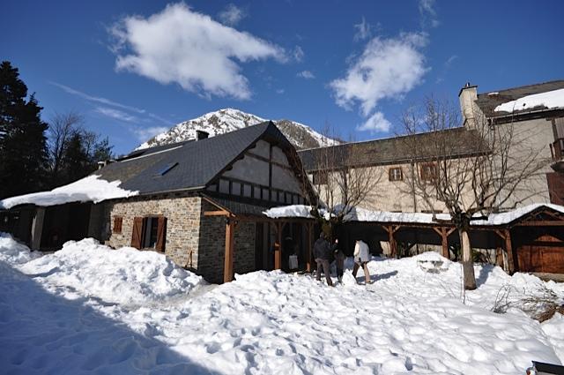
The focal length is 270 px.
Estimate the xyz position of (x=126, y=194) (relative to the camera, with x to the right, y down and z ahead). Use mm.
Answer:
(-6330, 287, 10828)

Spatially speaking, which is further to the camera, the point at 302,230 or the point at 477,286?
the point at 302,230

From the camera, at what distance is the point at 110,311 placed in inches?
204

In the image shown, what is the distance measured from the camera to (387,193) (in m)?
17.1

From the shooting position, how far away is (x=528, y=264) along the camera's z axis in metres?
11.8

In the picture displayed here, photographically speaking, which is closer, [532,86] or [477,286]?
[477,286]

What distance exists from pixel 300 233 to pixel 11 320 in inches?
435

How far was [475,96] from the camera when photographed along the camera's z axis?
1794 cm

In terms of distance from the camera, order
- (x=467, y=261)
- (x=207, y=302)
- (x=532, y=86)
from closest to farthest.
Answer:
1. (x=207, y=302)
2. (x=467, y=261)
3. (x=532, y=86)

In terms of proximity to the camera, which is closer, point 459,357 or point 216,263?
point 459,357

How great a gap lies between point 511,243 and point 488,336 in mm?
10656

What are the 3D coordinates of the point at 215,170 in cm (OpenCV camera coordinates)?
(-234, -59, 936)

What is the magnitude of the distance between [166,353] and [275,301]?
307cm

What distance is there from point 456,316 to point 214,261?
698cm

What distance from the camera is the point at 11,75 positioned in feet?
67.7

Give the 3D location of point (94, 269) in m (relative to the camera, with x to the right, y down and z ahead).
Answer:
(-5.68, 2.49, 8.07)

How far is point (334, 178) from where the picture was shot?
15.0 meters

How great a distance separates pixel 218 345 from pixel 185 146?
13016 mm

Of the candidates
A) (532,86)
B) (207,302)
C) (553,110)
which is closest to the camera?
(207,302)

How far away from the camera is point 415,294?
295 inches

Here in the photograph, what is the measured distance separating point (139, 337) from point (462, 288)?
8948mm

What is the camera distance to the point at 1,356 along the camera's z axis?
10.6 feet

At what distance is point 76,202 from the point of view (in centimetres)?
1227
